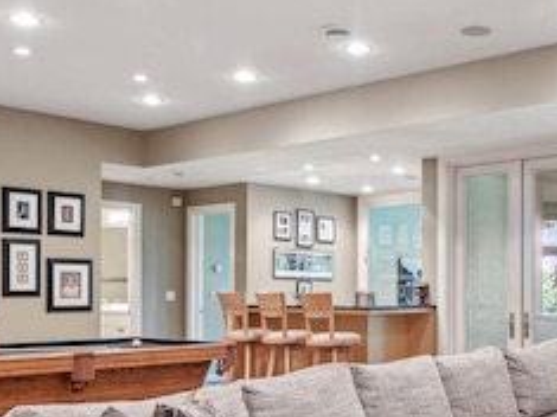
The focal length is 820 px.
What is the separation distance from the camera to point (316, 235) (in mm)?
11194

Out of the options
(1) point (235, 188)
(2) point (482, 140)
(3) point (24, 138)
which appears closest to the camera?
(2) point (482, 140)

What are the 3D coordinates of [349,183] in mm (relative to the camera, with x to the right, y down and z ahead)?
(914, -303, 10468)

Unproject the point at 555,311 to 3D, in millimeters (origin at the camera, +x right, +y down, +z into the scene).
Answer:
(2377, 874, 6774)

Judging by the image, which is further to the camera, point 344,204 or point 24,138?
point 344,204

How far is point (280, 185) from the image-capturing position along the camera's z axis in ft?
35.0

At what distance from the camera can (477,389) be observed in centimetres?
401

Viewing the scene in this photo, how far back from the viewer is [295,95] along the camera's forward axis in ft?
23.5

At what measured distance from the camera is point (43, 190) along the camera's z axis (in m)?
8.06

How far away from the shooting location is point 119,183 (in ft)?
34.1

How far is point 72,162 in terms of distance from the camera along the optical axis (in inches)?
328

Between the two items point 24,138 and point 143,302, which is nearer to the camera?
point 24,138

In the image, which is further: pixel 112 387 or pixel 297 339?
pixel 297 339

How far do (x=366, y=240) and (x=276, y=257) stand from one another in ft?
5.86

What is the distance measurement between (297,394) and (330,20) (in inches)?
103

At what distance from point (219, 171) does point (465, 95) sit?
3790 mm

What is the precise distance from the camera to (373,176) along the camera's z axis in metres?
9.65

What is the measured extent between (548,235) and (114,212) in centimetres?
572

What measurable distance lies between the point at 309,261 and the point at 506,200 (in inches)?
167

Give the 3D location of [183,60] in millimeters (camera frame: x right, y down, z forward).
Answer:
(-629, -1023, 6190)

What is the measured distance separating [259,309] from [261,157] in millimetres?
1476

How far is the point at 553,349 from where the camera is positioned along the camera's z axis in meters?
4.71

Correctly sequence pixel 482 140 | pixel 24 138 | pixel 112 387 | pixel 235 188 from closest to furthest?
pixel 112 387 → pixel 482 140 → pixel 24 138 → pixel 235 188
